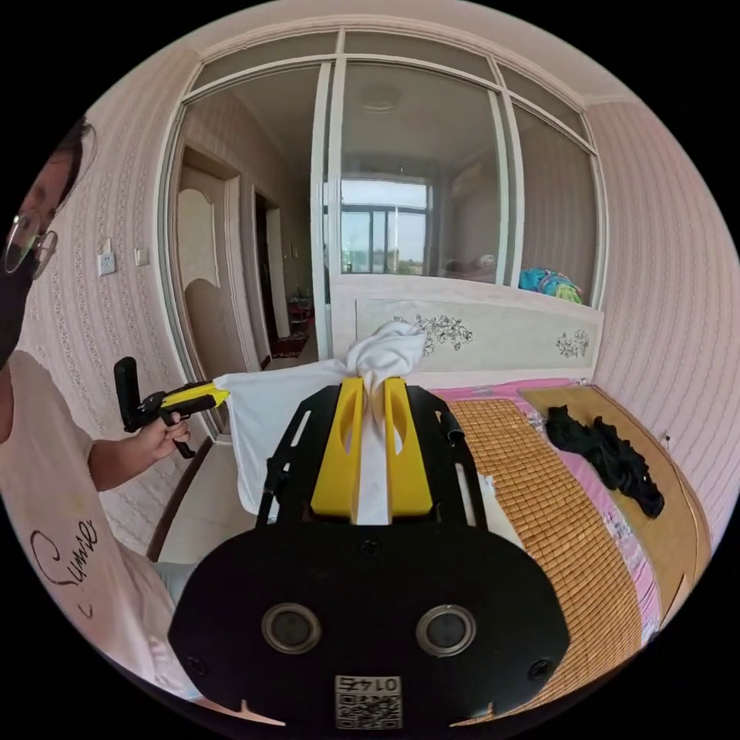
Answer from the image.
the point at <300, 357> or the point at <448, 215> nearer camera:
The point at <448, 215>.
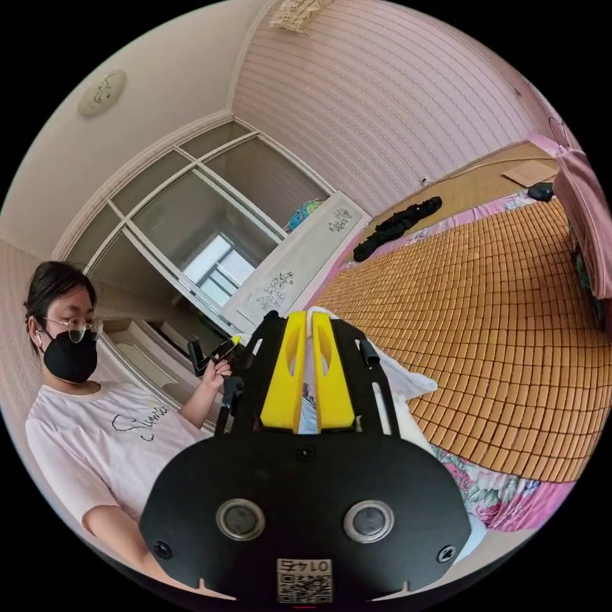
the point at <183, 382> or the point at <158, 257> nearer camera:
The point at <158, 257>.
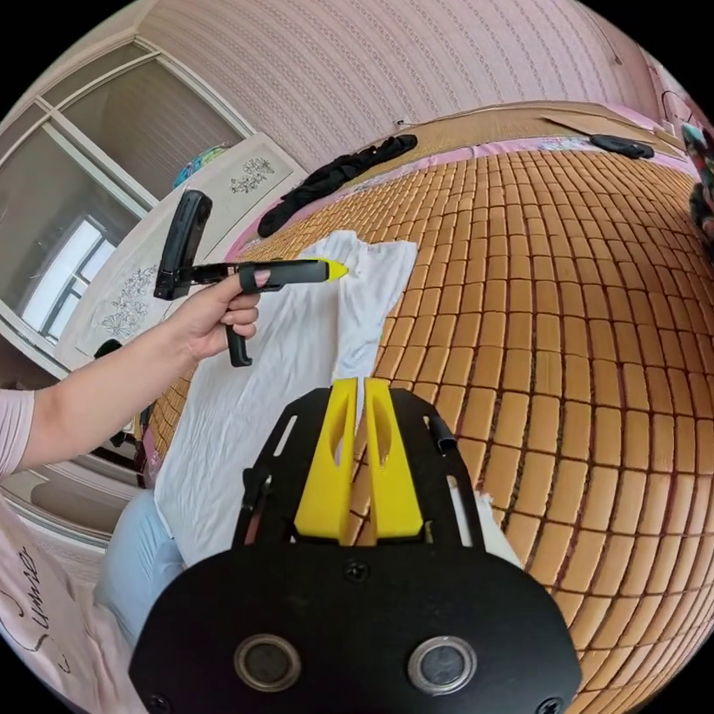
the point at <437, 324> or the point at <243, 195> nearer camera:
The point at <437, 324>.
